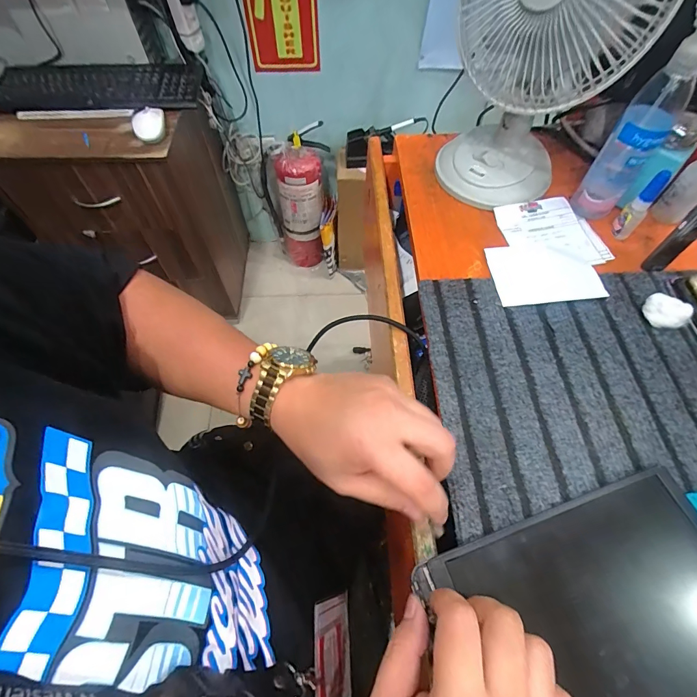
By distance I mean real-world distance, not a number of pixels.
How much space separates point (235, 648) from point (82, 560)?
0.146 m

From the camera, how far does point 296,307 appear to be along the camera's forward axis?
142.4 cm

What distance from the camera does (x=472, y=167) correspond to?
0.493m

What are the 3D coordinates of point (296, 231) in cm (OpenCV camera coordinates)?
(-18.0, -40.6, 130.0)

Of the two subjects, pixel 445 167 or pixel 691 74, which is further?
pixel 445 167

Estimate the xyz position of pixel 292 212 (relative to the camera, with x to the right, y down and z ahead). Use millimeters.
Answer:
(-185, -449, 1232)

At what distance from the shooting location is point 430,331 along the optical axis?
396 millimetres

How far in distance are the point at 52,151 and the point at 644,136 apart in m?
0.998

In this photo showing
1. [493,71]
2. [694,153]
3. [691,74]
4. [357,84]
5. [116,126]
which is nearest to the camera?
[691,74]

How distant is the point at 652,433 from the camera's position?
1.120 feet

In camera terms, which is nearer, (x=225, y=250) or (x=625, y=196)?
(x=625, y=196)

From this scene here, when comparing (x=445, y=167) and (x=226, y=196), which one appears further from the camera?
(x=226, y=196)

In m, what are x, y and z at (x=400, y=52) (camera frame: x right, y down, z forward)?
(0.147, -0.842, 1.064)

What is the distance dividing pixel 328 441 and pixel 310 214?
1.103 meters

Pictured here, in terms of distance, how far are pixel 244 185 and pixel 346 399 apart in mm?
1201

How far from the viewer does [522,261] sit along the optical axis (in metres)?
0.443

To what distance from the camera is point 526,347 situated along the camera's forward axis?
15.15 inches

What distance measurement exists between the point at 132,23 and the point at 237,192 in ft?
1.839

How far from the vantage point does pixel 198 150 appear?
965mm

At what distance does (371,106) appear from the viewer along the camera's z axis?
1.158m

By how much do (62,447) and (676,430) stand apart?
48.3cm

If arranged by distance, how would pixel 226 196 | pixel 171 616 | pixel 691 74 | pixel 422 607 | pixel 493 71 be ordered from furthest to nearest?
pixel 226 196 > pixel 493 71 > pixel 691 74 > pixel 422 607 > pixel 171 616

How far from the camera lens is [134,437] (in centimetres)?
25.5
